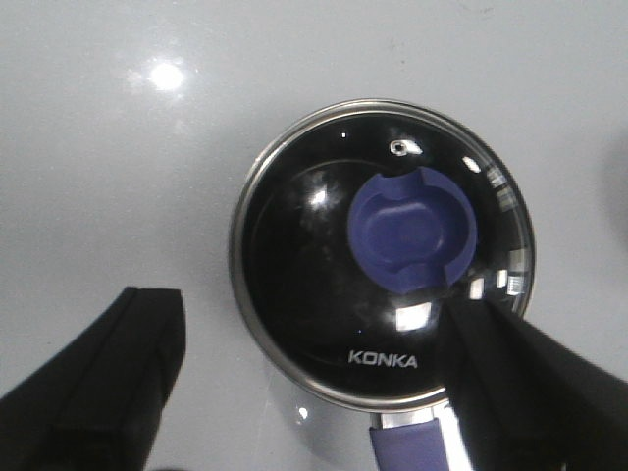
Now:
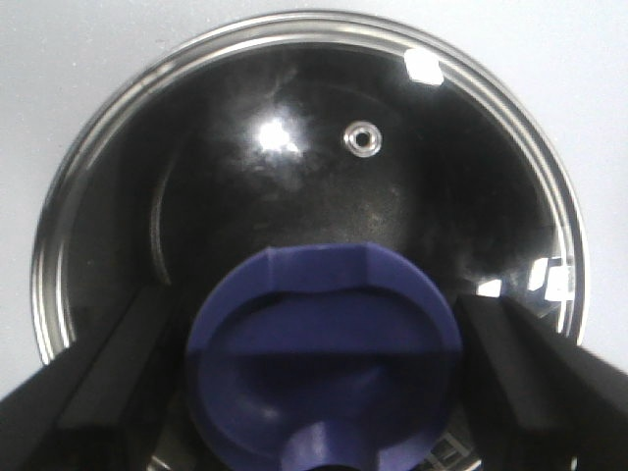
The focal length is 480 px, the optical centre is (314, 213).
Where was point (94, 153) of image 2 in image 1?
[257, 174]
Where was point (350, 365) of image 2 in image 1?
[423, 219]
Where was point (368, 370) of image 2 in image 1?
[431, 221]
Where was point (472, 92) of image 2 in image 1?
[442, 126]
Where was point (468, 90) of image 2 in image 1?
[440, 126]
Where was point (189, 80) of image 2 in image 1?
[301, 136]
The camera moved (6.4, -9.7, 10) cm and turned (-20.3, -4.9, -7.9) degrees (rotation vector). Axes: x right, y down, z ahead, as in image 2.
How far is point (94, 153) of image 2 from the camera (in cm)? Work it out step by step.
Same point in image 1: (257, 174)
Lens distortion: small
Corrected for the turn = (257, 174) rotated by (20.3, 4.9, 7.9) degrees = (314, -15)
Parallax in x = 314 − 94 = 220 px
Pixels from centre = 314 − 314 = 0 px
Depth = (focal length × move right − pixels from centre × move ahead) ÷ parallax = (480 × 6.4 − 0 × 10) ÷ 220 = (3072 − 0) ÷ 220 = 3072 ÷ 220 = 14.0 cm
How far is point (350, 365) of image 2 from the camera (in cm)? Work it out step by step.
Same point in image 1: (423, 219)
Lens distortion: small
Corrected for the turn = (423, 219) rotated by (20.3, 4.9, 7.9) degrees = (485, 60)
Parallax in y = 60 − 365 = -305 px
Pixels from centre = 60 − 213 = -153 px
Depth = (focal length × move down − pixels from centre × move ahead) ÷ parallax = (480 × (-9.7) − (-153) × 10) ÷ (-305) = (-4656 − (-1530)) ÷ (-305) = -3126 ÷ (-305) = 10.2 cm
